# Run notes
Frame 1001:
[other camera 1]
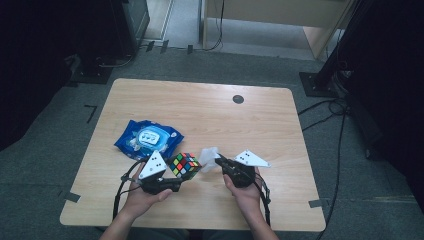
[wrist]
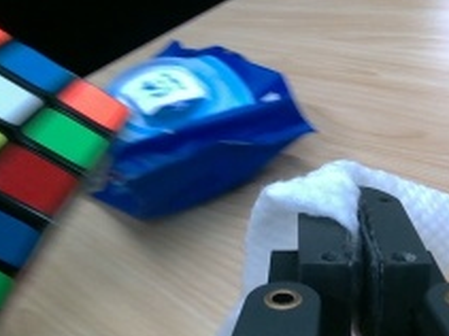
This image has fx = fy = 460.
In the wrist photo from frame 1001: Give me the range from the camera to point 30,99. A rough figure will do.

13 centimeters.

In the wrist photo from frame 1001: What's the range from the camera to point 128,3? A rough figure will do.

118 centimeters.

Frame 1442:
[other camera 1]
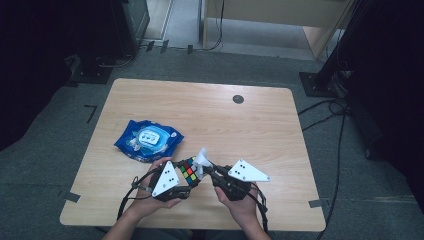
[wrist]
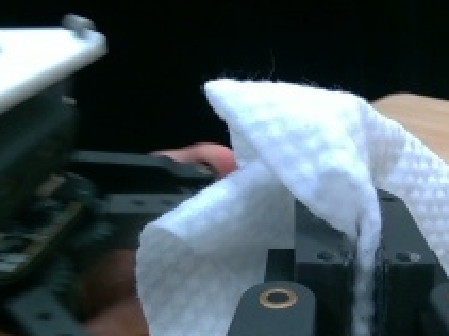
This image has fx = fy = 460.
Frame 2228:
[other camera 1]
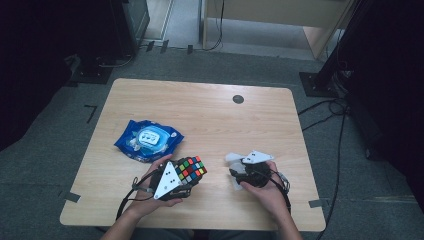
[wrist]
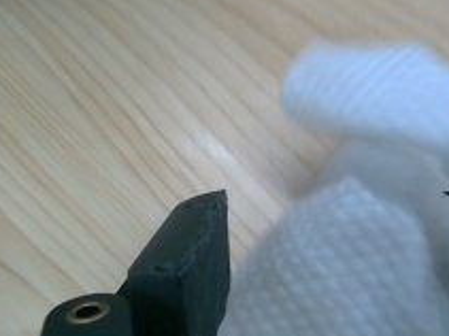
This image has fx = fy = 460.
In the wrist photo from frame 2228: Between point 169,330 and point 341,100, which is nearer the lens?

Point 169,330.

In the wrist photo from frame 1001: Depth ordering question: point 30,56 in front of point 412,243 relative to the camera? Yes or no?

No.

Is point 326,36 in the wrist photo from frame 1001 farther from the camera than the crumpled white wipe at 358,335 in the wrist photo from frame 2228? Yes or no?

Yes.

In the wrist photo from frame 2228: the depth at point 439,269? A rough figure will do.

9 centimeters.

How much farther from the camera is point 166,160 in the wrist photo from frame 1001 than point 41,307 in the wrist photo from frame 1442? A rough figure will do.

11 centimeters.

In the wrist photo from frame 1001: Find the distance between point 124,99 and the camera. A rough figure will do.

34 centimeters.

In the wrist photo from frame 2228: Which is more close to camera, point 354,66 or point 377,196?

Point 377,196.

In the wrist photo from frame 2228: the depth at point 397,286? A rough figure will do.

9 centimeters.

